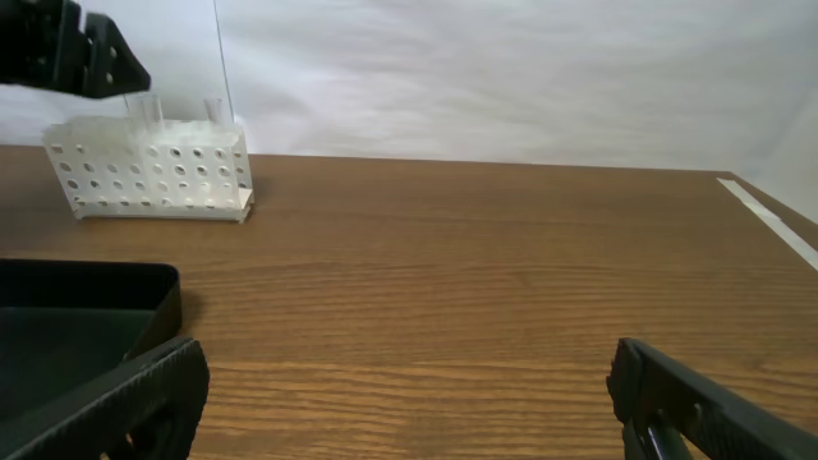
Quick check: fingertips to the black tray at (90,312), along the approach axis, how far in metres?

0.184 m

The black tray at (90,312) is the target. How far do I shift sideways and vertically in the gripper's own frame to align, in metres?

left: 0.257 m, down: 0.138 m

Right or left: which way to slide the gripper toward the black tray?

left

